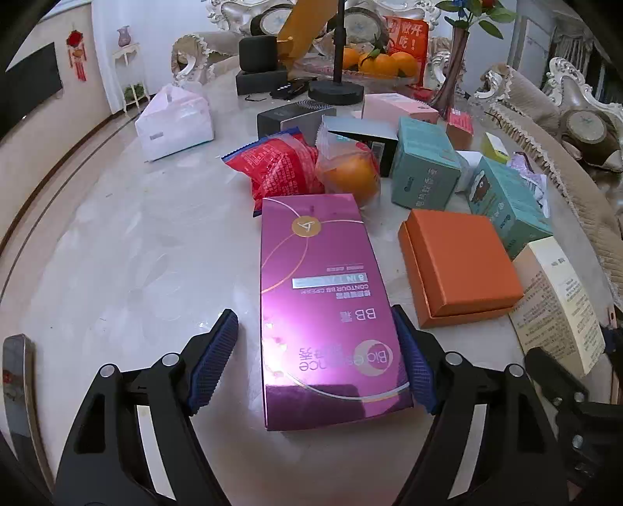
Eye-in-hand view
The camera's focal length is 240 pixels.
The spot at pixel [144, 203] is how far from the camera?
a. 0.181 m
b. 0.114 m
a
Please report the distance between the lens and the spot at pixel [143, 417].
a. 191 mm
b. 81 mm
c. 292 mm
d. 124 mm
b
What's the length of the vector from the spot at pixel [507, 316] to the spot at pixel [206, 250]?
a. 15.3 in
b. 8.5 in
b
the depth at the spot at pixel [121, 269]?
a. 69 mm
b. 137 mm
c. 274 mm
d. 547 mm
b
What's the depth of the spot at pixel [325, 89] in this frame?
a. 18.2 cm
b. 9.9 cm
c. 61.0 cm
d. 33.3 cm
d
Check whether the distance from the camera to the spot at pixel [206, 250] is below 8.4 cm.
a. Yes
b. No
b
